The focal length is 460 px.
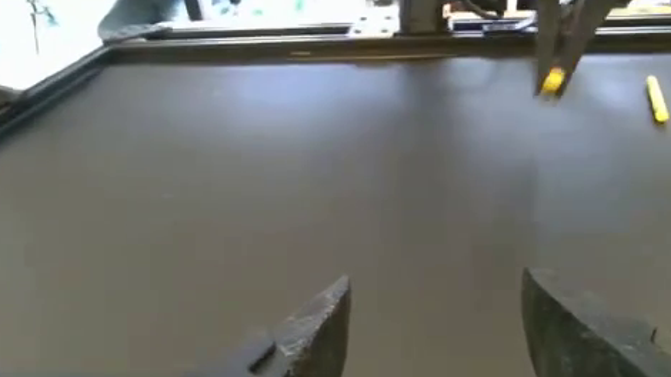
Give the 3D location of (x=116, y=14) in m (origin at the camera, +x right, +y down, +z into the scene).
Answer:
(-1.014, -0.807, 2.295)

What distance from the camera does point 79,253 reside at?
278 mm

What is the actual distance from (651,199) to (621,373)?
0.255 meters

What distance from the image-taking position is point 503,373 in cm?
18.1

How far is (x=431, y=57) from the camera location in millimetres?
485

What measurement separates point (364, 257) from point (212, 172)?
0.145 meters

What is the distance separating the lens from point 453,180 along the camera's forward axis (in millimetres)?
300

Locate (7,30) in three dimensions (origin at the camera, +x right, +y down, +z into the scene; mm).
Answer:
(-2041, -984, 3146)

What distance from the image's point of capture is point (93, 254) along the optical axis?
0.905 feet

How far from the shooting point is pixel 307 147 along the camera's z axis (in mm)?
353

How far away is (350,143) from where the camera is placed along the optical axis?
13.89 inches

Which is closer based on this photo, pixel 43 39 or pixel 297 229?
pixel 297 229

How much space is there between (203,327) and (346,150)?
0.170 meters

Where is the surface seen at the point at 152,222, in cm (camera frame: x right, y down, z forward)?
(-11.2, 2.1, 29.7)

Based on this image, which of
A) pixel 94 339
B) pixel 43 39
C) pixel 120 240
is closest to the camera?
pixel 94 339

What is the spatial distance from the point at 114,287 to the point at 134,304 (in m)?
0.020

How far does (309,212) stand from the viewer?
28.8cm

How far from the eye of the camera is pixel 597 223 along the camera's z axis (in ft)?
0.820

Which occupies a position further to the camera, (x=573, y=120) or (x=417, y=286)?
(x=573, y=120)

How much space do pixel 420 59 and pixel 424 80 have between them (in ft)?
0.190

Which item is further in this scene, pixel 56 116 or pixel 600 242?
pixel 56 116

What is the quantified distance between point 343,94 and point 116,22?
2.263 metres

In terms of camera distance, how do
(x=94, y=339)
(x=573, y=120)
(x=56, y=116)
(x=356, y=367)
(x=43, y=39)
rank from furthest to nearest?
(x=43, y=39)
(x=56, y=116)
(x=573, y=120)
(x=94, y=339)
(x=356, y=367)
